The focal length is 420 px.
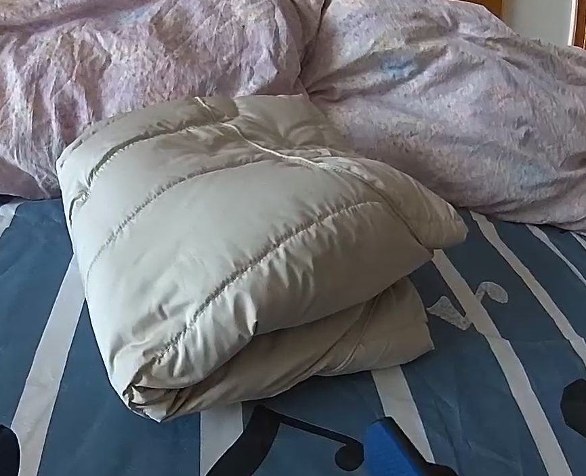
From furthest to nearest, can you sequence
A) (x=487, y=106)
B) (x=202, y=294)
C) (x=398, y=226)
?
1. (x=487, y=106)
2. (x=398, y=226)
3. (x=202, y=294)

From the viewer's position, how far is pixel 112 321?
0.235m

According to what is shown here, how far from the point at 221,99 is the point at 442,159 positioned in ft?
1.017

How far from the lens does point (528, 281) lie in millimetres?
469

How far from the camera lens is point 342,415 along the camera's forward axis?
0.270 meters

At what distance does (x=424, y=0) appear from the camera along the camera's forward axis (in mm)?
515

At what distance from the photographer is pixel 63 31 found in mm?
463

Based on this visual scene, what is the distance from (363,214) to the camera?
0.275 m

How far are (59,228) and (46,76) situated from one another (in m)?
0.209

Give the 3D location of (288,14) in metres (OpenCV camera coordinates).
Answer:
(0.011, -0.303, 0.511)

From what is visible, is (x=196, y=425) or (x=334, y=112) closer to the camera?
(x=196, y=425)

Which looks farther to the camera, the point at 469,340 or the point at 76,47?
the point at 76,47

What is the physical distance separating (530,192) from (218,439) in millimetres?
582

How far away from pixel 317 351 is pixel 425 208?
0.510ft

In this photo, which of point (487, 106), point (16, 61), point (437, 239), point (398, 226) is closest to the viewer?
point (398, 226)

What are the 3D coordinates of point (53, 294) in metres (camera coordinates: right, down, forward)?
(-0.213, 0.046, 0.329)

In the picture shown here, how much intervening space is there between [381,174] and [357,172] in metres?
0.023

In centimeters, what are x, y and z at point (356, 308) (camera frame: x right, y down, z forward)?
(4.6, 4.9, 29.4)

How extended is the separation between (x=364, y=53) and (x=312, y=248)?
1.290ft

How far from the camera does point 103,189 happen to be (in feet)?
0.988

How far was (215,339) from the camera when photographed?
22.0 centimetres

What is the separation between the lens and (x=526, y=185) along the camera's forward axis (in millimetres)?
571
